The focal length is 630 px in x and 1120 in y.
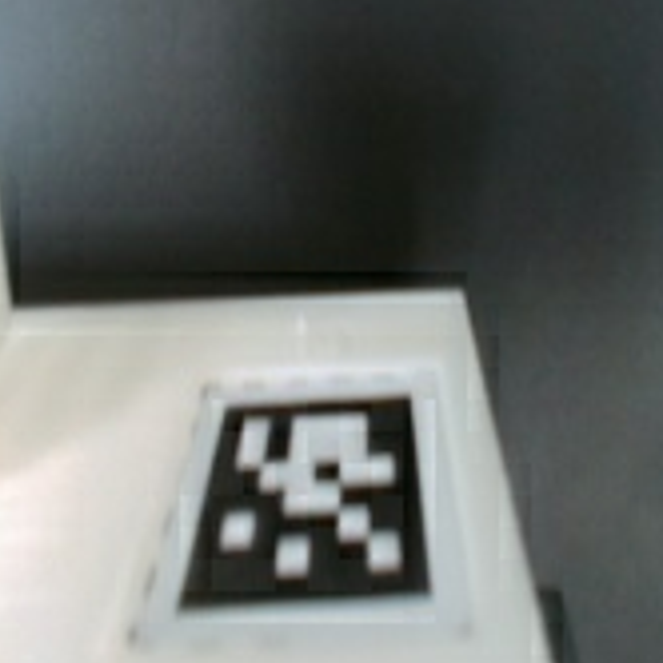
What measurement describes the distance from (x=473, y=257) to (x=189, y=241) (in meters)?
0.046

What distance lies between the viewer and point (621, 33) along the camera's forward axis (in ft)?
0.309

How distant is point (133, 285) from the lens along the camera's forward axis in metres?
0.106

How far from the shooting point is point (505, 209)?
0.101 meters

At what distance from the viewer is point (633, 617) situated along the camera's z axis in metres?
0.115

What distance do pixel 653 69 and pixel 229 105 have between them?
0.218 feet

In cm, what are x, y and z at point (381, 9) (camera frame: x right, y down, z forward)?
(0.8, -2.8, 9.5)

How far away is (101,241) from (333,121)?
3.9 cm

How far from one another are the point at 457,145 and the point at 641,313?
36mm

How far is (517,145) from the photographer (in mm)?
98

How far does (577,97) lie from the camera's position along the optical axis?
0.316 feet

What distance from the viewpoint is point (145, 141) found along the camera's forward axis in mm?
101

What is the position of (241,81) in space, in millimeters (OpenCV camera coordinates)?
(-14, -22, 99)

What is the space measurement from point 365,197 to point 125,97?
0.038m

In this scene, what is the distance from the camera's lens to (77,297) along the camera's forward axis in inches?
4.22

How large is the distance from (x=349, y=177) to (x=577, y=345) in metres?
0.042

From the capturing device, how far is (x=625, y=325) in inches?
4.08

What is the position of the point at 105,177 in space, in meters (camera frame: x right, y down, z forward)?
(-0.036, -0.014, 0.103)
